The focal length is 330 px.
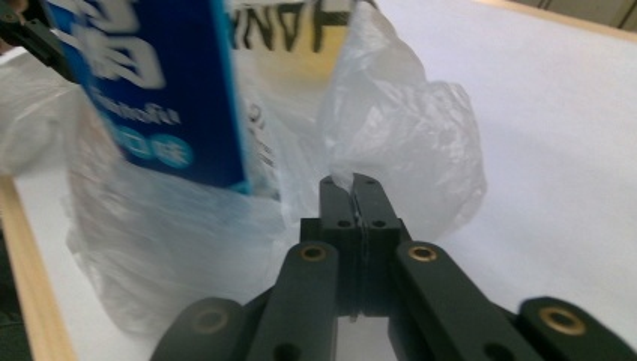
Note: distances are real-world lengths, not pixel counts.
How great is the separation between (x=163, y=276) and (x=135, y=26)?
132 mm

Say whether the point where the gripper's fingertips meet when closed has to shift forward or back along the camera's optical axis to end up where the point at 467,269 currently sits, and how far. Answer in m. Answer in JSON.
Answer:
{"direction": "forward", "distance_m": 0.073}

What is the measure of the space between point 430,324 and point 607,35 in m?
0.440

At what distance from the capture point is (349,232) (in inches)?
3.18

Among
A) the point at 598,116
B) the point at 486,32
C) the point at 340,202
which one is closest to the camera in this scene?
the point at 340,202

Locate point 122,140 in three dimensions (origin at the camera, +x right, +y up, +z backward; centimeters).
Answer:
(-7.3, 1.5, -12.2)

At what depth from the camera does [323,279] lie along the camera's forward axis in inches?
2.47

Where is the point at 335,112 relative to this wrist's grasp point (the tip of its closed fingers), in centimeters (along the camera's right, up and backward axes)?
(-0.2, 3.2, -1.0)

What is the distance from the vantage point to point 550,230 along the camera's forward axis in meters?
0.197

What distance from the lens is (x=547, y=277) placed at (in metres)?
0.179

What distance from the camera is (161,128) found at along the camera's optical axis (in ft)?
0.364

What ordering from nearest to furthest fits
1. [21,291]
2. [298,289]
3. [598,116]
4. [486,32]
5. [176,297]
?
[298,289]
[176,297]
[21,291]
[598,116]
[486,32]

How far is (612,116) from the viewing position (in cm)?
25.4

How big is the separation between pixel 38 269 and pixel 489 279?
0.924 feet

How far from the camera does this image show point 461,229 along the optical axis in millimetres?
203

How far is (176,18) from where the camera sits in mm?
81

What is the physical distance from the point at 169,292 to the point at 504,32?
0.394 m

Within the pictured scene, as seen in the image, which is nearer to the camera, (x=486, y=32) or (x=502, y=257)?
(x=502, y=257)

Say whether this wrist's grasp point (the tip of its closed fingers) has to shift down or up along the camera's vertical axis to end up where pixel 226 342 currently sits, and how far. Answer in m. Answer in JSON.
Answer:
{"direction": "down", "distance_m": 0.018}

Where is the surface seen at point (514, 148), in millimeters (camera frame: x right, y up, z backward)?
(146, 24, -241)

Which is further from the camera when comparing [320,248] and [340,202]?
[340,202]

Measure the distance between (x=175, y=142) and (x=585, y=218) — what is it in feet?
0.770

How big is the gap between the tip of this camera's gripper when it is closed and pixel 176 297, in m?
0.116

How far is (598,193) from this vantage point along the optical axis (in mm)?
211

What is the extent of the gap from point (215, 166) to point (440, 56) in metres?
0.290

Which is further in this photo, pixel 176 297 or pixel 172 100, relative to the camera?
pixel 176 297

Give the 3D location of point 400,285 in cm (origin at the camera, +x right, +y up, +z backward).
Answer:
(1.7, -2.1, -6.7)
